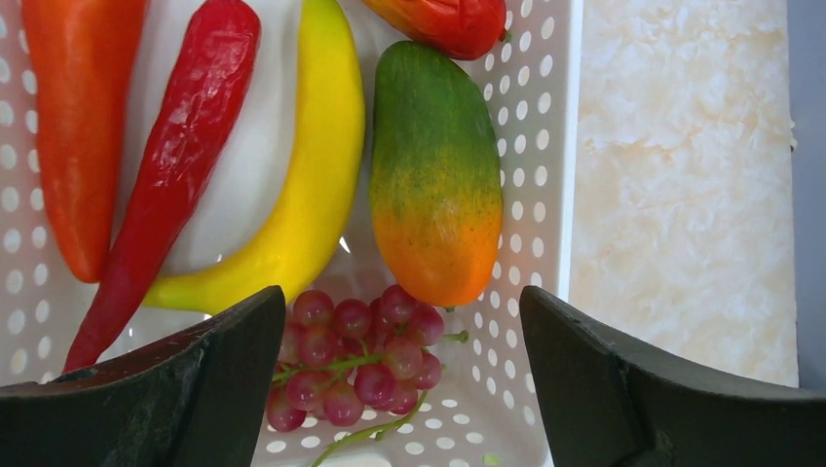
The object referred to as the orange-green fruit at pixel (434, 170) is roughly 113 mm long.
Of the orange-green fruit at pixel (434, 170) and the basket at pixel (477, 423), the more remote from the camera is the basket.
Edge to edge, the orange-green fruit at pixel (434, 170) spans 57 mm.
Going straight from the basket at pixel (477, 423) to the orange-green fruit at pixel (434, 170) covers 120 mm.
